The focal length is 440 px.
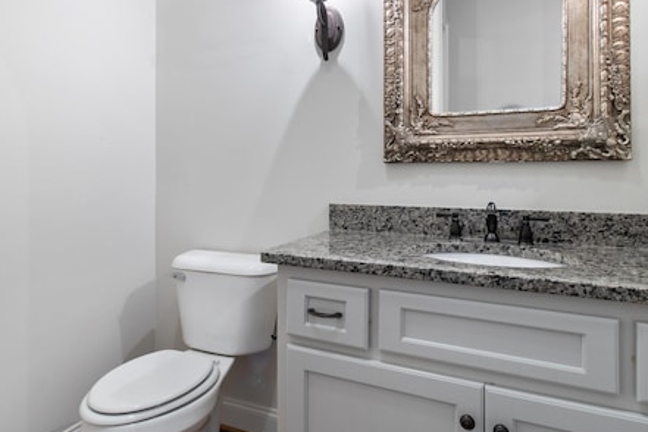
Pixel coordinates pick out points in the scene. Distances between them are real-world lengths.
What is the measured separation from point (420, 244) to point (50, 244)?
1.34 m

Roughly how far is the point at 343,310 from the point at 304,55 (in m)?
1.04

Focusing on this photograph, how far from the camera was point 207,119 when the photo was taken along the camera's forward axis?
1905mm

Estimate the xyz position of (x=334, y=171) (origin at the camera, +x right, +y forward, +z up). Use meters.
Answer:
(0.04, 1.70, 0.18)

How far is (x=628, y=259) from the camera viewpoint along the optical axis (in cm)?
119

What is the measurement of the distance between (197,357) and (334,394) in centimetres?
64

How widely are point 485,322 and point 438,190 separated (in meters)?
0.63

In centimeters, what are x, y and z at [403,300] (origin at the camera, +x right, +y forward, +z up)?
(18, 108, -20)

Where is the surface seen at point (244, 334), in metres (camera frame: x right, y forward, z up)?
(-0.31, 1.68, -0.44)

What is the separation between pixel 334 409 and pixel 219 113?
1.27 meters

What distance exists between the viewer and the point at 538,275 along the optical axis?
0.97 meters

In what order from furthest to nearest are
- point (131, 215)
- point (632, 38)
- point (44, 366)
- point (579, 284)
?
point (131, 215)
point (44, 366)
point (632, 38)
point (579, 284)

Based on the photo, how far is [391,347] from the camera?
1.10 m

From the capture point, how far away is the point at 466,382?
1.05 m

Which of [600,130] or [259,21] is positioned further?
[259,21]

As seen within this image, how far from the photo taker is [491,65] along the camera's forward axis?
146 centimetres

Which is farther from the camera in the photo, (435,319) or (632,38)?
(632,38)

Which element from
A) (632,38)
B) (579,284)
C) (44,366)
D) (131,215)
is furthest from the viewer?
(131,215)

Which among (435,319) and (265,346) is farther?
(265,346)

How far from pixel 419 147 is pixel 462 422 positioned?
0.86 metres

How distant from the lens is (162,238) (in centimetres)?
207

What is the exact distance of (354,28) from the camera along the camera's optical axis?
161 centimetres

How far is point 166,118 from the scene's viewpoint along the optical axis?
1998 mm
